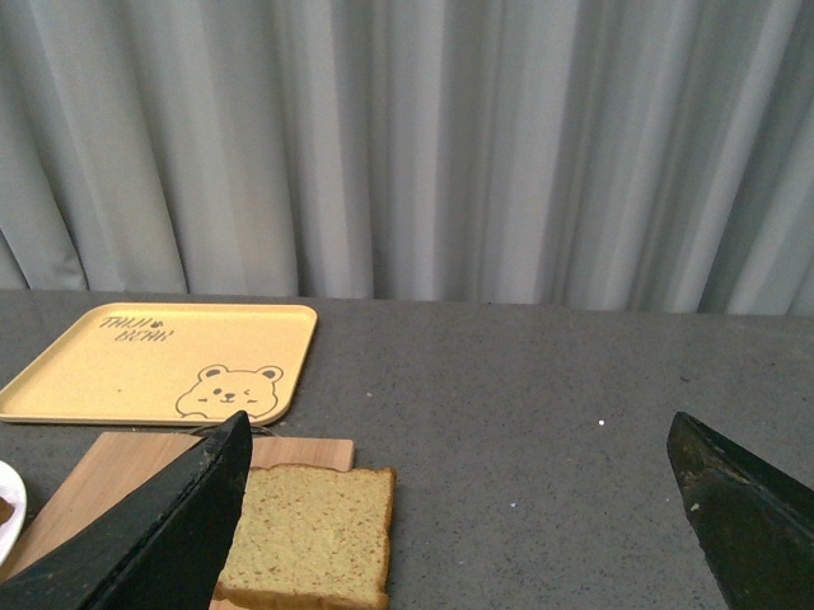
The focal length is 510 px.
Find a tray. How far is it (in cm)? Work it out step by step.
Position in the image: (134, 362)
Edges: (31, 364), (302, 364)
Size in the image = 302 - 31 = 271 px
True size: about 31.3 cm
Depth = focal length * true size / size in the image = 510 * 31.3 / 271 = 58.9 cm
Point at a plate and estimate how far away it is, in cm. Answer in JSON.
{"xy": [13, 489], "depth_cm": 40.1}
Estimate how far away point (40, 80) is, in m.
0.607
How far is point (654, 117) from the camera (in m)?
0.593
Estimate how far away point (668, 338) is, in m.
0.648
